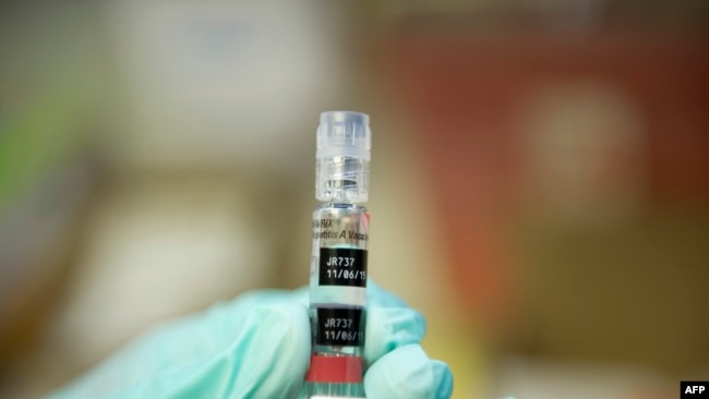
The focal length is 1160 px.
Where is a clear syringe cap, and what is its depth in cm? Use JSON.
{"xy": [343, 157], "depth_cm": 18.0}
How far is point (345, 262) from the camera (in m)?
0.177
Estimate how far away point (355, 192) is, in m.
0.182
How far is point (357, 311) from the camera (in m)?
0.177
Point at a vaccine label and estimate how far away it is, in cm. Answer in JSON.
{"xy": [340, 327], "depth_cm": 17.6}
